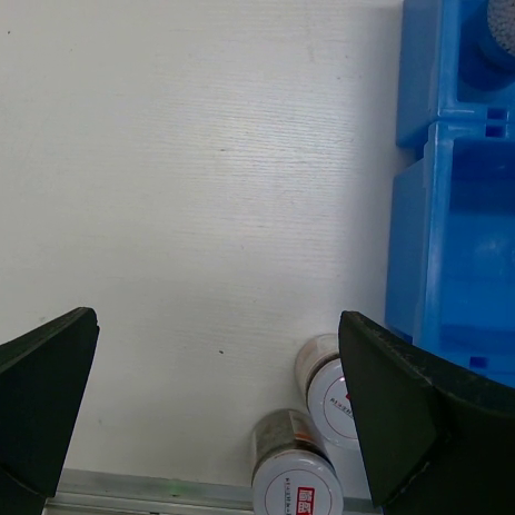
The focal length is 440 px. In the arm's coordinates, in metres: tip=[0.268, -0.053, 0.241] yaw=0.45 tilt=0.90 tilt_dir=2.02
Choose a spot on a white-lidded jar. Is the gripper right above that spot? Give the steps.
White-lidded jar: pixel (297, 492)
Where the gripper would land: (226, 294)
Offset right in the image ~ 0.048 m
Offset up in the image ~ -0.128 m
Image right, in the arm's axes = (cos(yaw), sin(yaw)) = (cos(0.45), sin(0.45)) = (0.900, 0.435)
Image up, in the arm's axes = (-sin(yaw), cos(yaw)) = (-0.435, 0.900)
Move = offset right * image right + offset up * image up = 0.048 * (0.900, 0.435) + (-0.128) * (-0.435, 0.900) = (0.099, -0.094) m
Target = tip + move = (0.268, -0.053) + (0.099, -0.094) = (0.367, -0.147) m
Distance to move = sqrt(0.099**2 + (-0.094)**2) = 0.137 m
Lined up (within 0.02 m)? 0.137 >= 0.02, so no
